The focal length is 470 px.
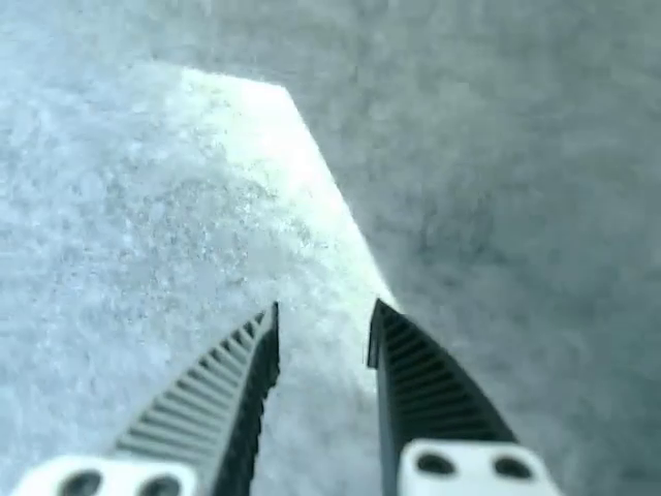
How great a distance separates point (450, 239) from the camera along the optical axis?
0.643 feet

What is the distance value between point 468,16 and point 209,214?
0.468 feet

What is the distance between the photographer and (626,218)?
18.8cm

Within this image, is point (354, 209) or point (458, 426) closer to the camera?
point (458, 426)

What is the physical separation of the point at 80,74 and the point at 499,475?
246 millimetres

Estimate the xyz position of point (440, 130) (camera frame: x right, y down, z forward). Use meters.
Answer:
(0.047, -0.051, 0.199)

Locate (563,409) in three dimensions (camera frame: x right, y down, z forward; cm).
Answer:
(9.3, 6.3, 18.7)

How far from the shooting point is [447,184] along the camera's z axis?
0.20 metres

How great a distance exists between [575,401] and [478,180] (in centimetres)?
9.7

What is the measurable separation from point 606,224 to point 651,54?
73 millimetres

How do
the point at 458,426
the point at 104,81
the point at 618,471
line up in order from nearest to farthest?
1. the point at 458,426
2. the point at 618,471
3. the point at 104,81

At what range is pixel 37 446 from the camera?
22.4cm

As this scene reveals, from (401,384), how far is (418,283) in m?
0.10

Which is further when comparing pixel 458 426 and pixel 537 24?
pixel 537 24

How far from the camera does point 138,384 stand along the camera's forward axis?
0.22 metres

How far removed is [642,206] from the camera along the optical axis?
0.19 metres

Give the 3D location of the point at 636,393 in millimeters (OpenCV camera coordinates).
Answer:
(121, 56, 184)

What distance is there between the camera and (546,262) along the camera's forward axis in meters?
0.19

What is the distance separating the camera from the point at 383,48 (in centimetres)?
20.5

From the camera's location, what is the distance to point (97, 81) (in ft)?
0.74

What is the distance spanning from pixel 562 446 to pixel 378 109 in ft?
0.52

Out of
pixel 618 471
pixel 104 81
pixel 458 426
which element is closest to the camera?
pixel 458 426

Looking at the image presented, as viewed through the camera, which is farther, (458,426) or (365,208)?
(365,208)
